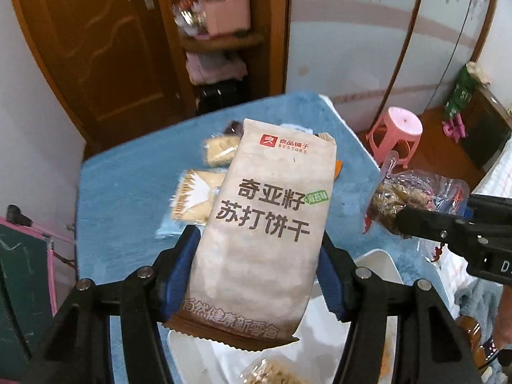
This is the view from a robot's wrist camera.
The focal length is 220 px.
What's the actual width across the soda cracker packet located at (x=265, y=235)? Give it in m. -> 0.057
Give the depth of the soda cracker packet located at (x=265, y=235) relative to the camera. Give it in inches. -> 4.0
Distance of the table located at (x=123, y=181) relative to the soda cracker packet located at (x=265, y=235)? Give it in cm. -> 44.3
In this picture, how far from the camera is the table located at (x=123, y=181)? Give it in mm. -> 436
